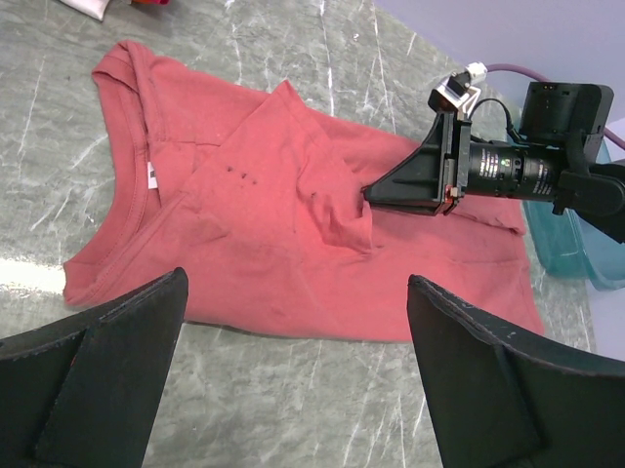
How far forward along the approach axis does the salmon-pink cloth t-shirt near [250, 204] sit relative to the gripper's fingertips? The salmon-pink cloth t-shirt near [250, 204]: 17.5 centimetres.
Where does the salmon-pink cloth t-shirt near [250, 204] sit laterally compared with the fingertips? Roughly 5.4 centimetres to the left for the salmon-pink cloth t-shirt near [250, 204].
